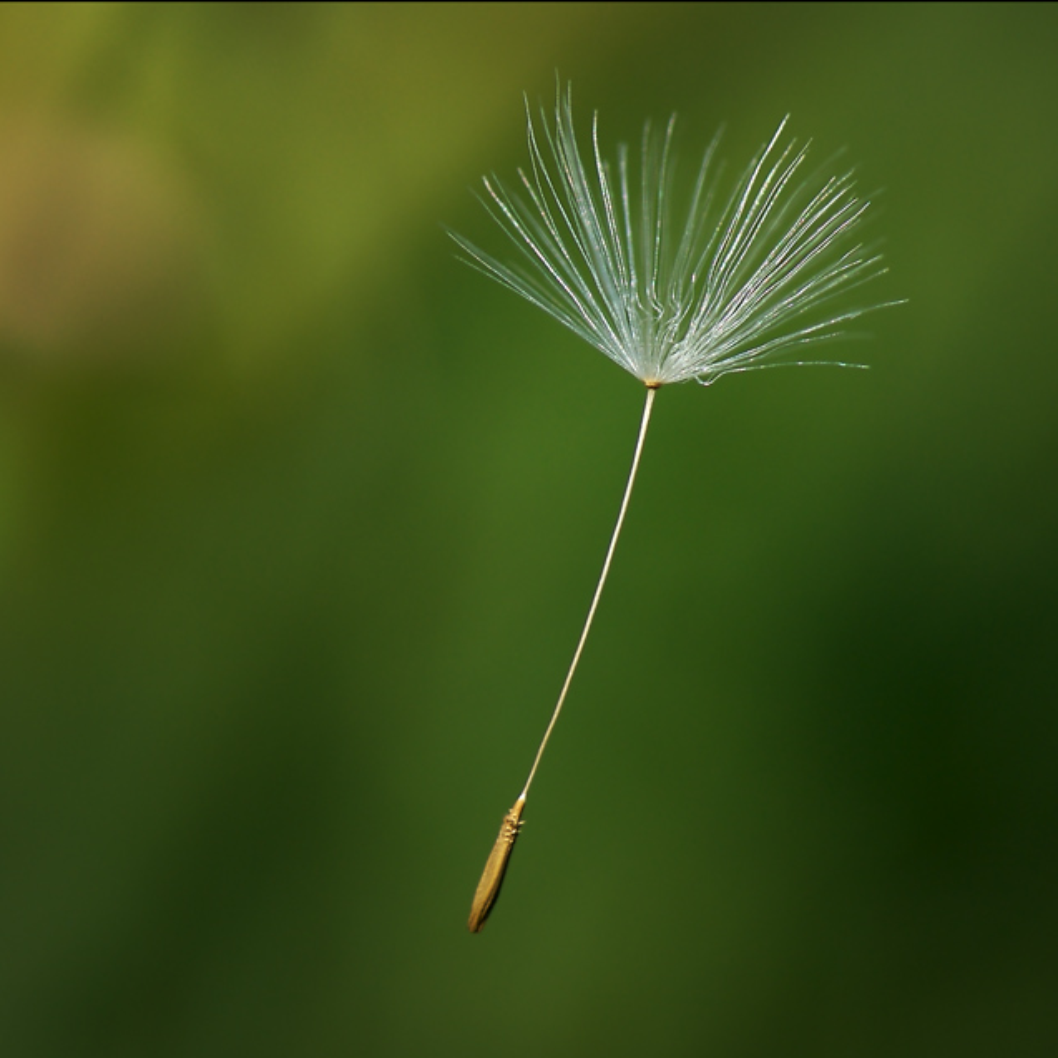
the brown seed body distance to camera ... 3.6 centimetres
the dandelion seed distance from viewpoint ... 4.0 centimetres
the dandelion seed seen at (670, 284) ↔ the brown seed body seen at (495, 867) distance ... 1.6 centimetres
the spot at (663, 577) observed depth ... 5.3 centimetres
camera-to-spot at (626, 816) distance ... 5.2 centimetres
